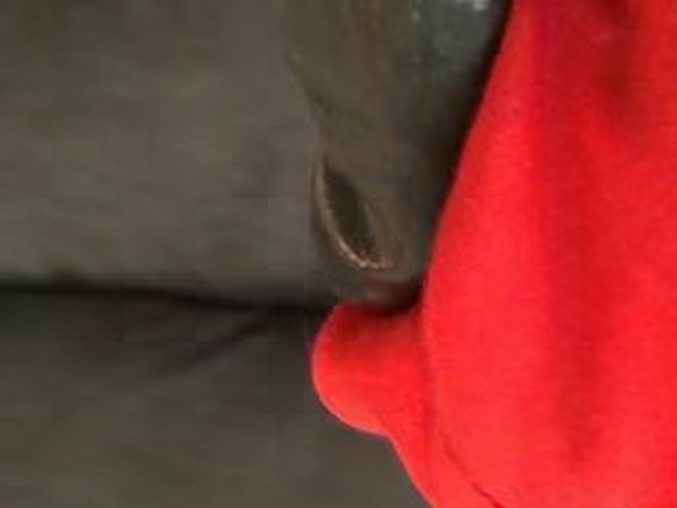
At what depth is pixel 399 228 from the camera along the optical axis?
0.222ft

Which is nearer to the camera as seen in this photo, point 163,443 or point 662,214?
point 662,214

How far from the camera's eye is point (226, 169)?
1.601 ft

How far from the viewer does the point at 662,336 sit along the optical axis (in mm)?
56

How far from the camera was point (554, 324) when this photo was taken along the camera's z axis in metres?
0.06

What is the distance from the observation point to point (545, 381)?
0.198 feet

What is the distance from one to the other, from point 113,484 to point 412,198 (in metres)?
0.41

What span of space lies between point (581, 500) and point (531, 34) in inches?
1.31

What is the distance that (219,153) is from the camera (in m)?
0.48

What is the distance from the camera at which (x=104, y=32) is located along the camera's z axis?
1.537ft

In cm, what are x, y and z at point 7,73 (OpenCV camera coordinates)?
(-15.8, -8.7, 46.9)

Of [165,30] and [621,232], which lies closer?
[621,232]

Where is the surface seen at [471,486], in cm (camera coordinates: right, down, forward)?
(1.0, 1.8, 6.7)

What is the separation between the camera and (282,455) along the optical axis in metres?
0.47

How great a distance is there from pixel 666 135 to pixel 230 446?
16.81 inches

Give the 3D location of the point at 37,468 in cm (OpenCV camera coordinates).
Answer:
(-14.1, 10.2, 44.4)

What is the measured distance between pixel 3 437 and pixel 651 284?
0.44m

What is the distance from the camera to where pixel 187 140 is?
1.577 ft

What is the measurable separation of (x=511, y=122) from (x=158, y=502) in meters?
0.43
